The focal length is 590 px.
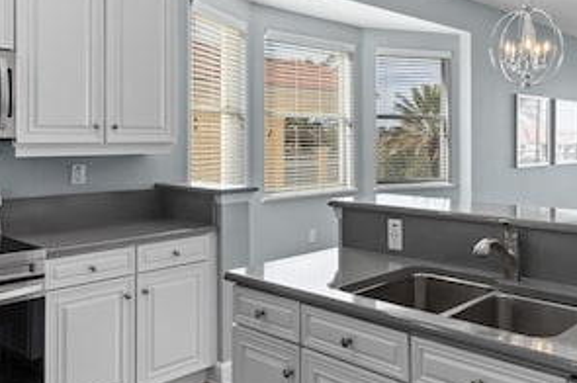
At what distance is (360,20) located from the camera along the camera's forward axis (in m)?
5.43

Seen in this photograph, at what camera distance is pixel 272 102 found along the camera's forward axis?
5.21 meters

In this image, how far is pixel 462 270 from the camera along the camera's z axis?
84.2 inches

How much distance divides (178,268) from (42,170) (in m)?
0.87

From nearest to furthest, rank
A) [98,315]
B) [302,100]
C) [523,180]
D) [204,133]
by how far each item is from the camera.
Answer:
[98,315] < [204,133] < [302,100] < [523,180]

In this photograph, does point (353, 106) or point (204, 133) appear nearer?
point (204, 133)

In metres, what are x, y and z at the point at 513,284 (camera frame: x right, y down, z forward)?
(0.75, 0.31, 1.90)

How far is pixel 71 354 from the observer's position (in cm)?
299

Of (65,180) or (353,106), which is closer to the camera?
(65,180)

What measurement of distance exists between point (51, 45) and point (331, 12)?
2.75m

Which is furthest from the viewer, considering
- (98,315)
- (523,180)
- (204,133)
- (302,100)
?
(523,180)

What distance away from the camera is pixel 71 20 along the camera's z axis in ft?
9.96

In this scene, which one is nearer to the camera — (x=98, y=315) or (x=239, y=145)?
(x=98, y=315)

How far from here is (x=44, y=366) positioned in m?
2.90

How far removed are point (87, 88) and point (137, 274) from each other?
96 centimetres

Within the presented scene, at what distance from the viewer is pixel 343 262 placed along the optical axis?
2343mm

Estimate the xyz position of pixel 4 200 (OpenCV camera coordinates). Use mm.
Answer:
(-1362, 26, 3226)

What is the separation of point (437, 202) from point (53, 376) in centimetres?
187

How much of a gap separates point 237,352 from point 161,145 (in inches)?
62.3

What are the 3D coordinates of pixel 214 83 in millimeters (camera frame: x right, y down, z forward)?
(-535, -833, 4593)

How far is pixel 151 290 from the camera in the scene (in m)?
3.22

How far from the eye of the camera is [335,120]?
5730mm

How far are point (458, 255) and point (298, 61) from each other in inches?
138
